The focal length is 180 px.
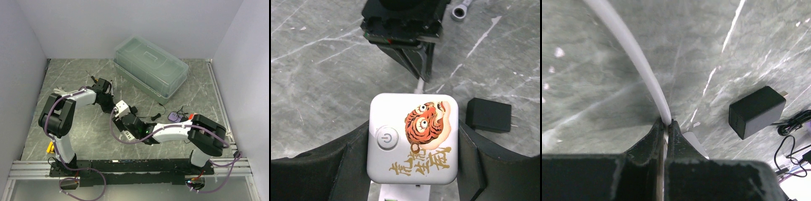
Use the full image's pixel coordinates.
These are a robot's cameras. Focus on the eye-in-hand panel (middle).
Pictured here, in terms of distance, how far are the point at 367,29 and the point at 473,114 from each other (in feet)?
0.473

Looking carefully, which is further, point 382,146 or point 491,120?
point 491,120

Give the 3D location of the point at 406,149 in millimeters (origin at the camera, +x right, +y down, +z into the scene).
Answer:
(1, 30, 110)

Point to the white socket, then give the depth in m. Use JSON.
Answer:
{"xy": [410, 109], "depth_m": 0.112}

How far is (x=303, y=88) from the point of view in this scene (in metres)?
0.235

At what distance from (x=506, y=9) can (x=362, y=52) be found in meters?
0.238

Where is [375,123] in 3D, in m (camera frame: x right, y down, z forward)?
(-0.018, 0.014, 0.114)

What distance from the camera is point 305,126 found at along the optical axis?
0.223m

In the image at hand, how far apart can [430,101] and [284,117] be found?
0.636 ft

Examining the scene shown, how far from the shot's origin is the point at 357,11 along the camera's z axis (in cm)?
26.6

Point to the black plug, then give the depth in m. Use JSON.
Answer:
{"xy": [488, 115], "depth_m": 0.206}

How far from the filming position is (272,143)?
21.8 cm

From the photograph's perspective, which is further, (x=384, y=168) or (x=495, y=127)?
(x=495, y=127)

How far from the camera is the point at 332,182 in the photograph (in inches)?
3.01

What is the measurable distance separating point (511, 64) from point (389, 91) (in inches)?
7.11

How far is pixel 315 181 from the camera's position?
6.5 centimetres

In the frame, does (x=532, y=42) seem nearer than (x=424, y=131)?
No

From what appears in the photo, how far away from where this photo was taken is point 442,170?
0.351ft

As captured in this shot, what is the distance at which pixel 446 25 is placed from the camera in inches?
10.48
